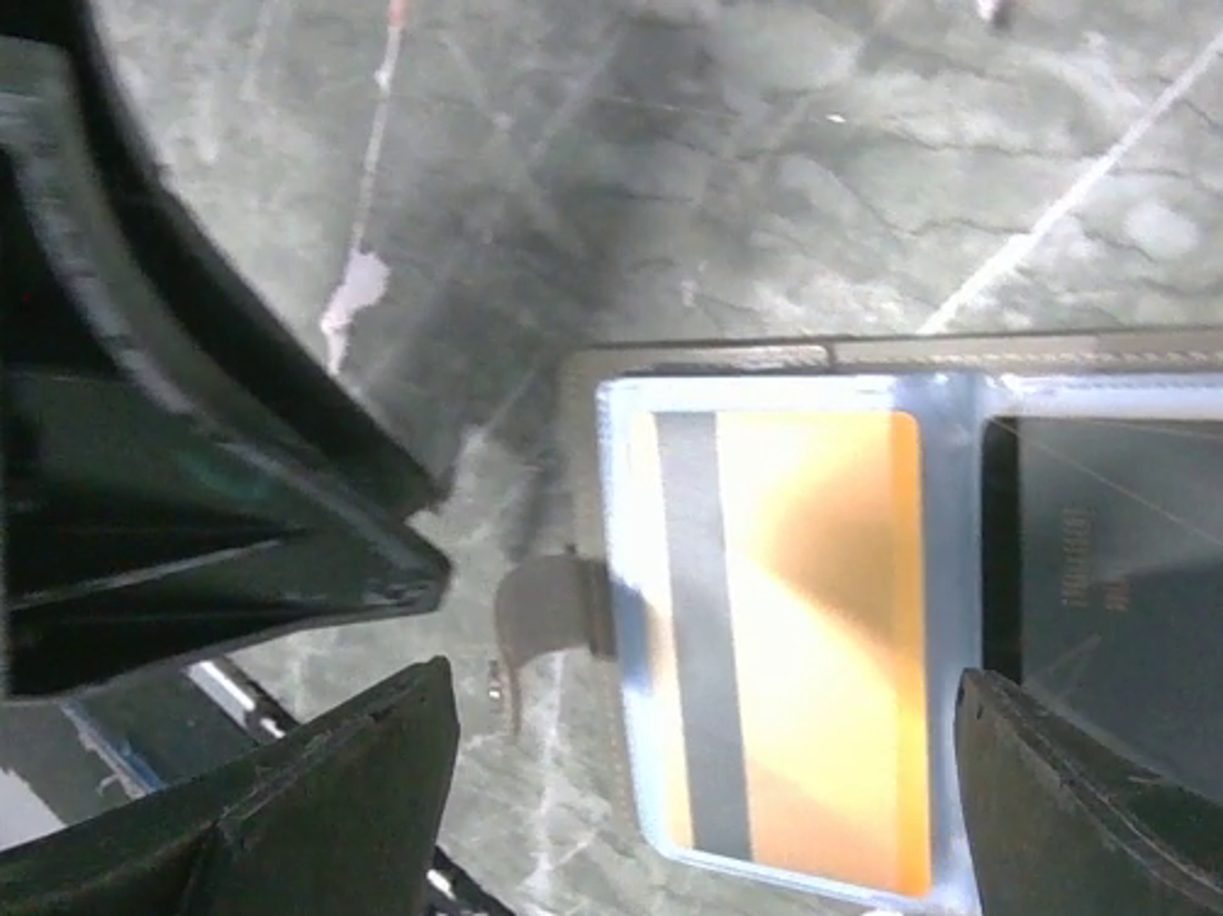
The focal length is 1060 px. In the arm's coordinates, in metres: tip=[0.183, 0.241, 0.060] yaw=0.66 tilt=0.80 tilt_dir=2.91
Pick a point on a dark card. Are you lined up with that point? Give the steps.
Dark card: at (1182, 549)
Spot straight below the gripper: (824, 617)
Offset right in the picture ~ 0.053 m
Offset up in the picture ~ 0.017 m
Picture right, in the arm's axes = (cos(yaw), sin(yaw)) = (cos(0.66), sin(0.66)) = (0.790, 0.613)
Picture up, in the arm's axes = (-sin(yaw), cos(yaw)) = (-0.613, 0.790)
Move = offset right * picture right + offset up * picture up = 0.053 * (0.790, 0.613) + 0.017 * (-0.613, 0.790) = (0.031, 0.046) m
New position = tip + move = (0.183, 0.241) + (0.031, 0.046) = (0.214, 0.287) m
Length of the move = sqrt(0.031**2 + 0.046**2) = 0.055 m
Lined up (within 0.02 m)? 0.055 >= 0.02, so no
